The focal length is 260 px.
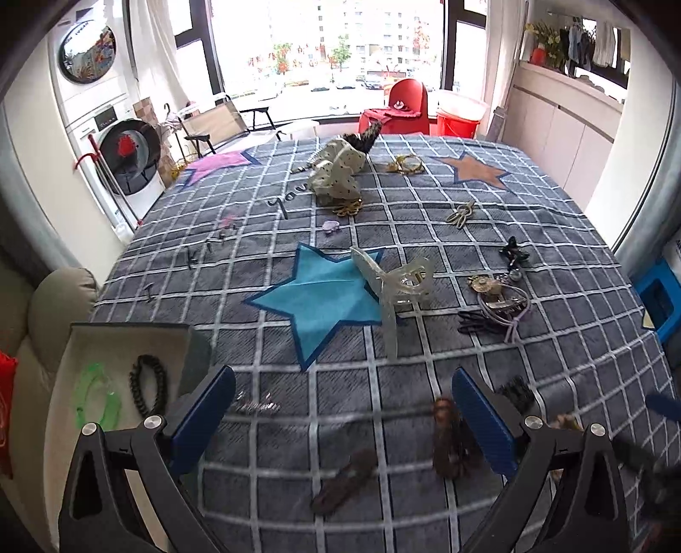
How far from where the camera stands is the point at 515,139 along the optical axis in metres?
1.411

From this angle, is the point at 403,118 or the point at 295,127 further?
the point at 295,127

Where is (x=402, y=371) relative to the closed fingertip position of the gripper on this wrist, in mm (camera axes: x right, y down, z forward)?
(42, 23, 49)

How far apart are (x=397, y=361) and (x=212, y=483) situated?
165mm

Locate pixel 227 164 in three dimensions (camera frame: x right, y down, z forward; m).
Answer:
(-0.223, -0.245, 0.432)

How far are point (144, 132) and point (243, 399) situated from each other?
71.50 inches

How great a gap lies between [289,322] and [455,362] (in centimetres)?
13.5

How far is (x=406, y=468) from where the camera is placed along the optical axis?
13.8 cm

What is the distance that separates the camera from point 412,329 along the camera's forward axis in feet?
0.659

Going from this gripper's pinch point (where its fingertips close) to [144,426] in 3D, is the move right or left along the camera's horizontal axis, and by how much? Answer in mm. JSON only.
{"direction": "left", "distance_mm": 63}

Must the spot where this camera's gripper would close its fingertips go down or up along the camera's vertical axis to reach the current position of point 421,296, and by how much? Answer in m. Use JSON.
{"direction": "up", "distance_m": 0.031}

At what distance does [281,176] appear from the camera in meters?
0.369

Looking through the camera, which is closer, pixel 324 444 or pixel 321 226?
pixel 324 444

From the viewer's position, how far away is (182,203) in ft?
1.169

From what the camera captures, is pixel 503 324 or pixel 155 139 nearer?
pixel 503 324

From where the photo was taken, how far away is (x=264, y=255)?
0.258 meters

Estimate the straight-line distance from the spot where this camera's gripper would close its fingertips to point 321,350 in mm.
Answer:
66

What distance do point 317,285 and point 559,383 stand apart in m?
0.234

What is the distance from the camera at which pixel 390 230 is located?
0.274 metres

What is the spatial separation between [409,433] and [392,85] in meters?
1.943

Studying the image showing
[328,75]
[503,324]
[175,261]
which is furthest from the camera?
[328,75]

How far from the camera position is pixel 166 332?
177 millimetres

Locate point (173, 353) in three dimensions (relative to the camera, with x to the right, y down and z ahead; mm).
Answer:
(-142, 52, 183)

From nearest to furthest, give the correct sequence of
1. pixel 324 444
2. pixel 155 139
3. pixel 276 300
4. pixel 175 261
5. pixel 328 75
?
pixel 324 444 → pixel 276 300 → pixel 175 261 → pixel 155 139 → pixel 328 75

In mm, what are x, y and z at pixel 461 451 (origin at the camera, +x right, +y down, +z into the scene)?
(74, 100, 131)

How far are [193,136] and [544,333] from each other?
1.594m

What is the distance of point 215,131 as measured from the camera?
1234 mm
